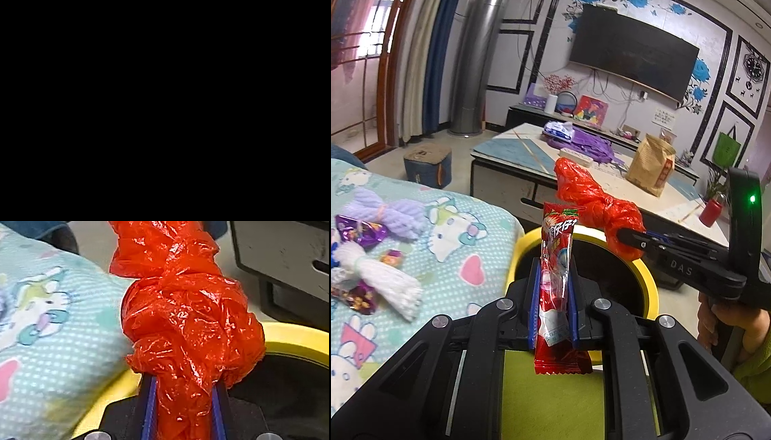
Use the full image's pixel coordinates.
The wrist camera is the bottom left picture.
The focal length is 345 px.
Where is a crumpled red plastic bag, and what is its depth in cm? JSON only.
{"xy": [180, 314], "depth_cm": 11.8}
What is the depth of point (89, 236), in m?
1.785
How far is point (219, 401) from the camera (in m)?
0.098
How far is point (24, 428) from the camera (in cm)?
21.7
